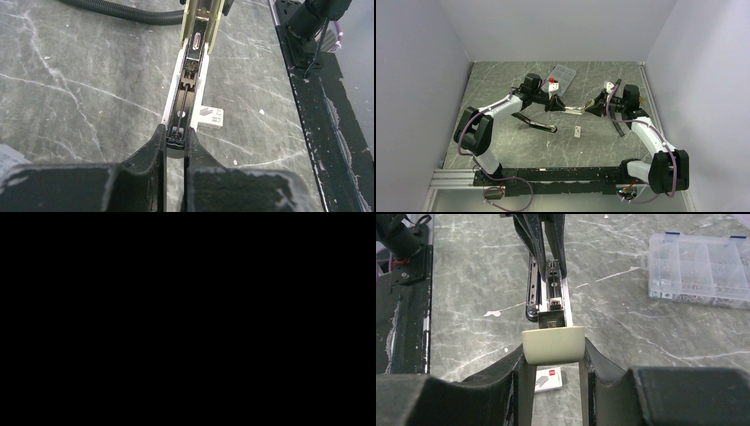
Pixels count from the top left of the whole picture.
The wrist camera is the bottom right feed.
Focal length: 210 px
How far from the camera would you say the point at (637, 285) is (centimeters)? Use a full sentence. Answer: Along the camera's viewing axis, the point at (637, 285) is 39.8 cm out.
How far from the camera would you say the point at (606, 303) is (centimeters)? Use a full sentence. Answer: Along the camera's viewing axis, the point at (606, 303) is 38.6 cm out.
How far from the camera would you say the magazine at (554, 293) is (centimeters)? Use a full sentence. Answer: Along the camera's viewing axis, the magazine at (554, 293) is 20.8 cm out.
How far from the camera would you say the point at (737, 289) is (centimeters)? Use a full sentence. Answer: Along the camera's viewing axis, the point at (737, 289) is 32.8 cm out.
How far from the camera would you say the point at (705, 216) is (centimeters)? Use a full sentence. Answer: Along the camera's viewing axis, the point at (705, 216) is 47.2 cm out.
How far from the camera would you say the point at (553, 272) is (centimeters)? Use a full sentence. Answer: Along the camera's viewing axis, the point at (553, 272) is 22.1 cm out.
